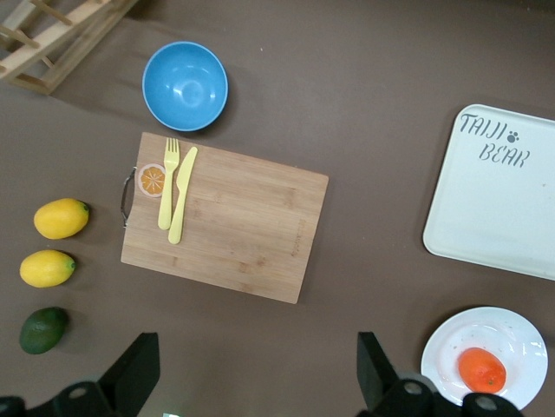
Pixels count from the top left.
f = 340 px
Lateral shift needed to align the end effector with the cutting board near [253, 208]?
0.037 meters left
How far forward must the end effector still travel before its fingertips come level with the cutting board near [253, 208]?
0.430 meters
